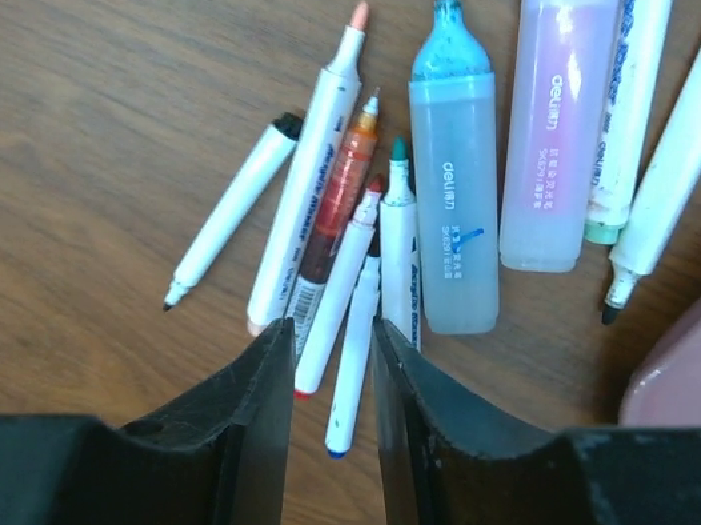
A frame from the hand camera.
Out of the point at (292, 195) and the point at (16, 352), closest to the camera is the point at (292, 195).
Of the point at (280, 311) and the point at (585, 220), nearest the camera position is the point at (585, 220).
A string stretched from the point at (16, 352) to the point at (189, 143) would measure 0.129 meters.
